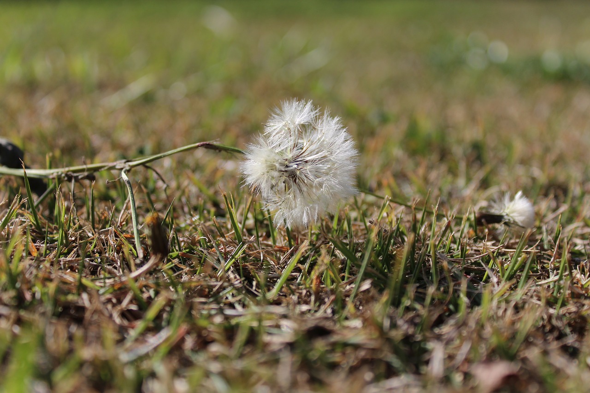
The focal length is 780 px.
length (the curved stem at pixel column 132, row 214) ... 1in
